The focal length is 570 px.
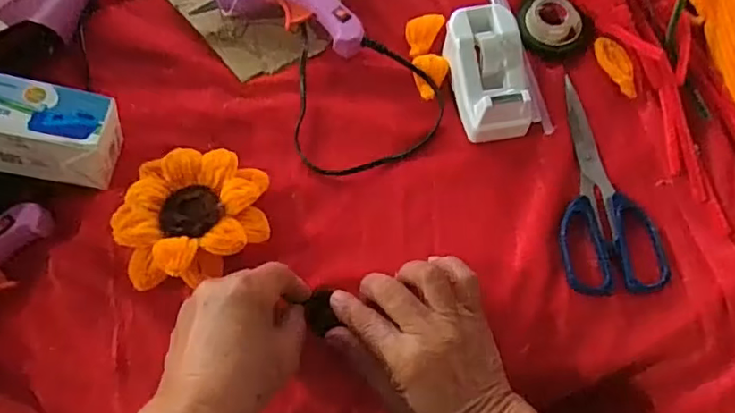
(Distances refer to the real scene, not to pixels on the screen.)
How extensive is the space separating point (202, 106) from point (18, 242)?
16.5 centimetres

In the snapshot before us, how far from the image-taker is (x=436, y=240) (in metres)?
0.420

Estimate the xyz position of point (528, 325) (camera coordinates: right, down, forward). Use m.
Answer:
(0.112, 0.084, 0.400)

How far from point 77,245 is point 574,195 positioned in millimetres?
366

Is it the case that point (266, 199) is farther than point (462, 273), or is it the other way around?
point (266, 199)

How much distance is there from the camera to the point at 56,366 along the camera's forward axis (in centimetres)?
38.6

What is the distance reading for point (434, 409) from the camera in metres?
0.343

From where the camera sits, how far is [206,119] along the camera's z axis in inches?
17.97

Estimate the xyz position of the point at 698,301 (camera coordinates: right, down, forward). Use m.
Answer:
(0.233, 0.067, 0.402)

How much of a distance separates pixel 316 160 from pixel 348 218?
0.172 ft

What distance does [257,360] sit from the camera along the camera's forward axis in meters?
0.308

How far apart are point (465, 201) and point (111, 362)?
27.3cm

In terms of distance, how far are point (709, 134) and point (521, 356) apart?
231 mm

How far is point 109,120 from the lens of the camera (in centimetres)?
39.8

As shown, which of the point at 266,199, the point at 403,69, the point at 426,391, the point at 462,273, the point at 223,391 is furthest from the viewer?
the point at 403,69

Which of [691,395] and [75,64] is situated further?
[75,64]

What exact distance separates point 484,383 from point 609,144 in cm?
21.6

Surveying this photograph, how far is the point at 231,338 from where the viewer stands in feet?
1.011

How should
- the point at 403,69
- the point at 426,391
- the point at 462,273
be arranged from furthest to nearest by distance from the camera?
the point at 403,69, the point at 462,273, the point at 426,391

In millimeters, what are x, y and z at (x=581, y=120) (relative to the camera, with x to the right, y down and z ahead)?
(171, -69, 456)

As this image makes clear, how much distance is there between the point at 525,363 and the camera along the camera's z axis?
1.292ft

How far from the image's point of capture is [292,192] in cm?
42.7
